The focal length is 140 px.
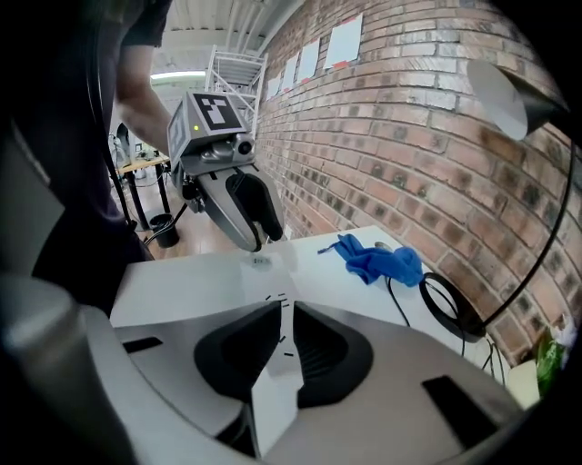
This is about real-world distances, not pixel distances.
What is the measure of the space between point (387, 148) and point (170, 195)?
2.971m

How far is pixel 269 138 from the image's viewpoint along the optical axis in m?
1.120

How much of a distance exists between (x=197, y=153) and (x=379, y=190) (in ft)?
1.516

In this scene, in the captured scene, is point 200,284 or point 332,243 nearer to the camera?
point 200,284

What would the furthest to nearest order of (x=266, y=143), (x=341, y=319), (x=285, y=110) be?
(x=266, y=143) > (x=285, y=110) > (x=341, y=319)

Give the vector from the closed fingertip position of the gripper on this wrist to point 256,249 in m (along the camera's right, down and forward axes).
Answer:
(-0.028, -0.032, 0.037)

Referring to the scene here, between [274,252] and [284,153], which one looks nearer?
[274,252]

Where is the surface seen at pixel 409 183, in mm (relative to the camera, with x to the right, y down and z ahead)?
(325, -126, 291)

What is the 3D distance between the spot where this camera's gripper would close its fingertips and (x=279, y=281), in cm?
8.3

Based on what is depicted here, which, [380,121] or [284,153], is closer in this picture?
[380,121]

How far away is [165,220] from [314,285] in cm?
154.2

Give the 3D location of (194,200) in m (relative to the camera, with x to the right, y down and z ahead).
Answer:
(-0.127, -0.040, 0.158)

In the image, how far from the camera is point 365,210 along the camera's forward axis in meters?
0.436

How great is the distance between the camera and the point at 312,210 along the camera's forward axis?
0.708 metres

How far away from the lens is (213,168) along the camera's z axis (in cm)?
13.0

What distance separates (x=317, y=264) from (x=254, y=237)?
132 millimetres

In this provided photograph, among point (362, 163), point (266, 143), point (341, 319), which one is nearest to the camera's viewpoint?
point (341, 319)

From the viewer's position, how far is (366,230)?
1.189 feet

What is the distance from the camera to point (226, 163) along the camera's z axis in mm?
144

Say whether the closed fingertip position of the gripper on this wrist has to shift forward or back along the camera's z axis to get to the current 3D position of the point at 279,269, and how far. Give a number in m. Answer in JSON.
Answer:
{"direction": "forward", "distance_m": 0.097}

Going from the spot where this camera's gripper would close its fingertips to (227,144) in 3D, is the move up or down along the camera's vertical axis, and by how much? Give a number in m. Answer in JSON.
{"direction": "up", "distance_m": 0.153}

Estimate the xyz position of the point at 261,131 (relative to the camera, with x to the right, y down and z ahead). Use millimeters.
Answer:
(-314, -1090, 1300)

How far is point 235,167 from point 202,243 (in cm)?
136.2

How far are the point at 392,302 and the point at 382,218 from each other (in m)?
0.287

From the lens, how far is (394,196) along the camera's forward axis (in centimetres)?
33.9

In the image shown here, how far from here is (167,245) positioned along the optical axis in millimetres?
1063

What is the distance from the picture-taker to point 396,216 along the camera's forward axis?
0.342 metres
